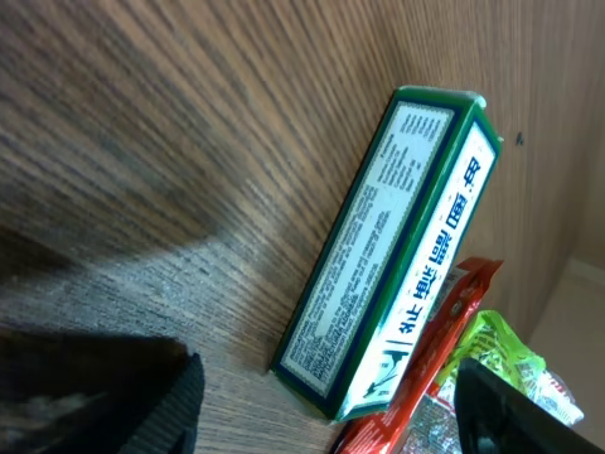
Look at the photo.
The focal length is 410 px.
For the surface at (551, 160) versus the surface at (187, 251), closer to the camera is the surface at (187, 251).
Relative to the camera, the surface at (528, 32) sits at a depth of 18.4 centimetres.
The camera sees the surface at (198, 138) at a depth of 7.8 centimetres.
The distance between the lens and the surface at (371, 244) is 11.3 centimetres.
